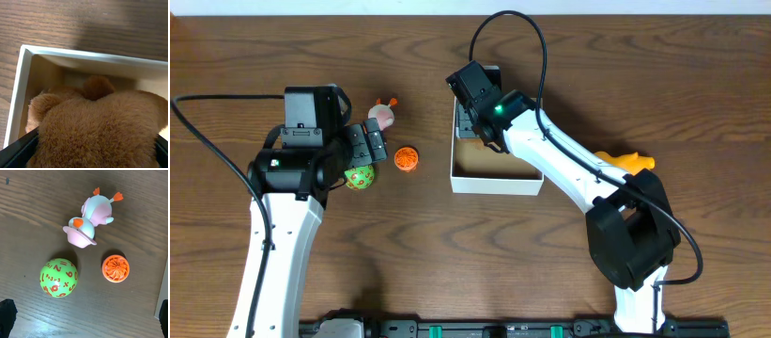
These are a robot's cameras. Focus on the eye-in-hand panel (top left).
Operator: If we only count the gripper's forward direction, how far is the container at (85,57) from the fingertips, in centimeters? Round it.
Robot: 3 cm.
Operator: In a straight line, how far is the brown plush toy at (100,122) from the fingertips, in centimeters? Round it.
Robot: 3 cm.
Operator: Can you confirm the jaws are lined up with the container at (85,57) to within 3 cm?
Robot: No.
